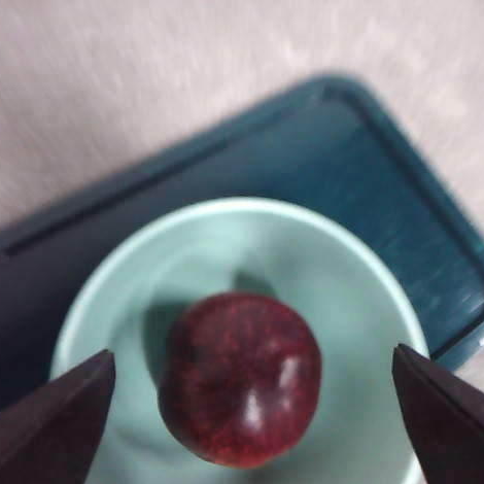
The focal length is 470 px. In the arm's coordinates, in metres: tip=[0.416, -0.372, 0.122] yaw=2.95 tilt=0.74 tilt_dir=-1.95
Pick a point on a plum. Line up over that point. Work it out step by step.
Plum: at (240, 378)
Spot straight below the gripper: (245, 372)
Error right in the image ≈ -0.002 m
Error up in the image ≈ -0.002 m
Image right, in the arm's axes = (cos(yaw), sin(yaw)) = (cos(2.95), sin(2.95)) = (-0.982, 0.190)
Image up, in the arm's axes = (-sin(yaw), cos(yaw)) = (-0.190, -0.982)
Move = error right × image right + error up × image up = -0.002 × (-0.982, 0.190) + (-0.002) × (-0.190, -0.982) = (0.002, 0.002) m
Target = tip + move = (0.416, -0.372) + (0.002, 0.002) = (0.418, -0.370) m
Distance to move = √(0.002² + 0.002²) = 0.003 m
Already lined up (within 0.02 m)? 0.003 < 0.02, so yes
